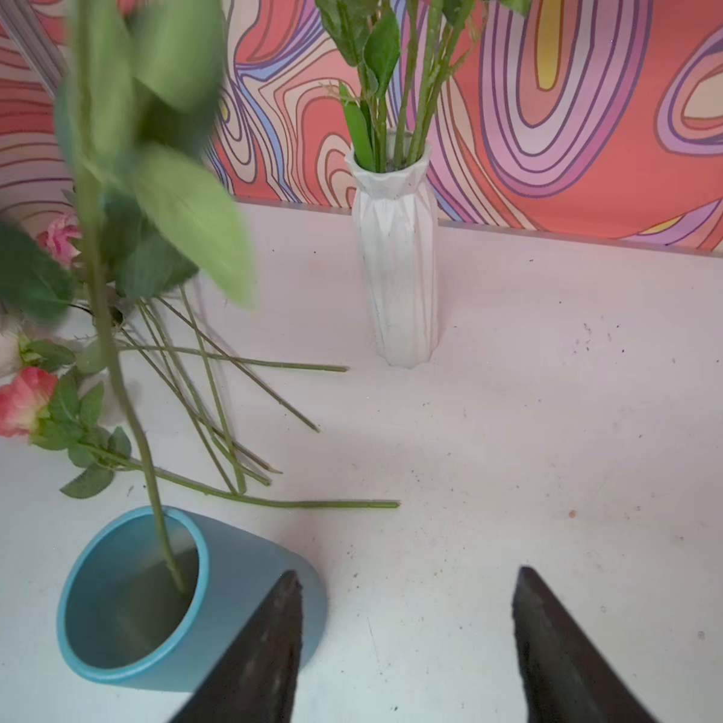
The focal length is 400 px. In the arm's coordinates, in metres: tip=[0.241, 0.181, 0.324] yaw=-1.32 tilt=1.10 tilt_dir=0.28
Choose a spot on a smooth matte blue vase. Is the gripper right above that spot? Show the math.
Smooth matte blue vase: at (120, 606)
Where the gripper would land: (428, 659)
Error right in the image: about -0.169 m
Error up in the image: about 0.016 m
Image right, in the arm's axes = (cos(yaw), sin(yaw)) = (cos(-1.32), sin(-1.32)) = (0.248, -0.969)
Image up, in the arm's axes = (-sin(yaw), cos(yaw)) = (0.969, 0.248)
Move = error right * image right + error up * image up = -0.169 * (0.248, -0.969) + 0.016 * (0.969, 0.248) = (-0.026, 0.168) m
Target = tip + move = (0.241, 0.181) + (-0.026, 0.168) = (0.215, 0.349) m
Length of the move = sqrt((-0.026)^2 + 0.168^2) = 0.170 m
Lined up (within 0.02 m)? 0.170 >= 0.02, so no
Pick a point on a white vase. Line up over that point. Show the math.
White vase: at (394, 206)
Where the gripper would land: (428, 659)
Error right in the image: about -0.017 m
Error up in the image: about 0.290 m
Image right, in the arm's axes = (cos(yaw), sin(yaw)) = (cos(-1.32), sin(-1.32)) = (0.248, -0.969)
Image up, in the arm's axes = (-sin(yaw), cos(yaw)) = (0.969, 0.248)
Move = error right * image right + error up * image up = -0.017 * (0.248, -0.969) + 0.290 * (0.969, 0.248) = (0.277, 0.088) m
Target = tip + move = (0.241, 0.181) + (0.277, 0.088) = (0.518, 0.269) m
Length of the move = sqrt(0.277^2 + 0.088^2) = 0.291 m
Lined up before the move (within 0.02 m)? 0.291 >= 0.02, so no
